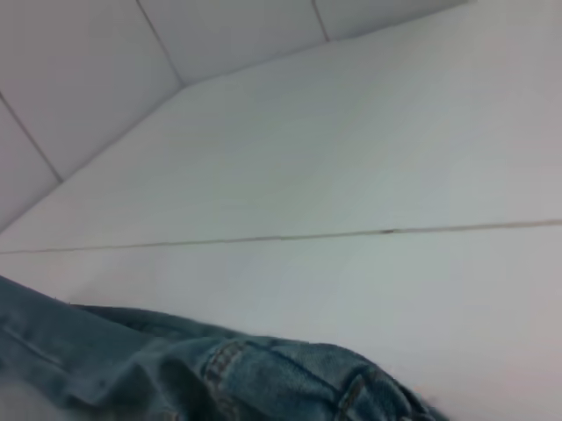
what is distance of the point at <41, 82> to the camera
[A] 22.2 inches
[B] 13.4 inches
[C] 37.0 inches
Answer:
C
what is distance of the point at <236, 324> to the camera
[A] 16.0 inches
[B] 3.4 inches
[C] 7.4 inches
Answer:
A
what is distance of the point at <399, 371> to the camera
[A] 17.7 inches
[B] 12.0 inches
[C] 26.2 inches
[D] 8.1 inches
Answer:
B
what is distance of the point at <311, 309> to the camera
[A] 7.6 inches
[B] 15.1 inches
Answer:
B
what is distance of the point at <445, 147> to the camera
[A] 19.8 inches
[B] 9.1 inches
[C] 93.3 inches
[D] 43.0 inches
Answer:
A
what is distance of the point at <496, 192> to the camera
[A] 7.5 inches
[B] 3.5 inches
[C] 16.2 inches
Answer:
C
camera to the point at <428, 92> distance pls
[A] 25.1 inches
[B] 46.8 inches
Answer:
A
